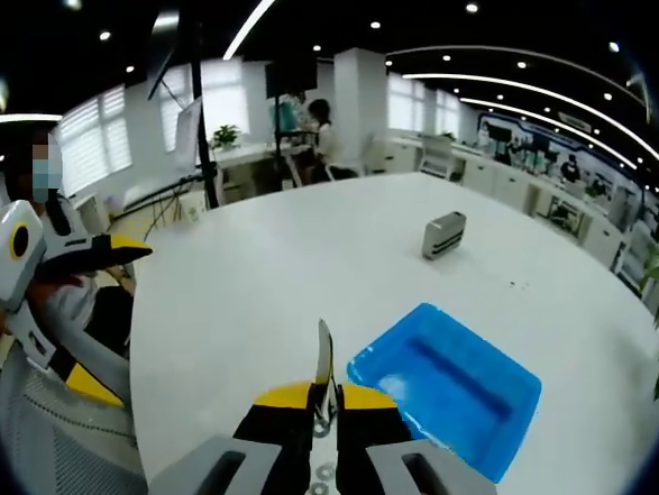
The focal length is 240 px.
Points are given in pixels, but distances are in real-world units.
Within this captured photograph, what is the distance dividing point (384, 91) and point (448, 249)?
13.870 feet

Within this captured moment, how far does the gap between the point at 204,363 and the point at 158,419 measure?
9.2 cm

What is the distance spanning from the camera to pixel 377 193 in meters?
0.725

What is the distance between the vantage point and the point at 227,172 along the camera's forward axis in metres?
3.124

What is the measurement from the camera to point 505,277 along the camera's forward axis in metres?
0.356

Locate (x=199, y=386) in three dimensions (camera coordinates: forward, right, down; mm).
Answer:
(195, -140, 146)

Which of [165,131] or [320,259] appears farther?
[165,131]

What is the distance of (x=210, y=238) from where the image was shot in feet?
1.599

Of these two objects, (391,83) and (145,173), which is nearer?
(145,173)

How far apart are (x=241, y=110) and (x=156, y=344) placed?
427.7 cm

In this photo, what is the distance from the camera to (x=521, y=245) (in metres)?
0.465

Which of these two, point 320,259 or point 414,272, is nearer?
point 414,272

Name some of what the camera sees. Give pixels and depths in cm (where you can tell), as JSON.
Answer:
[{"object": "tweezers", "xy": [323, 368]}, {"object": "container", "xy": [446, 385], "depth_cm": 19.7}]

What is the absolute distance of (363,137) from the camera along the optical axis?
3.713 meters

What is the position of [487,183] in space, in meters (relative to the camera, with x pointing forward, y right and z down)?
(2.020, 1.639, -0.700)

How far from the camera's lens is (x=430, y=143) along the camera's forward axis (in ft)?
8.150

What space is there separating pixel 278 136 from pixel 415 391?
177.7cm

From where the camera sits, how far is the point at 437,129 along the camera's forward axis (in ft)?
16.402
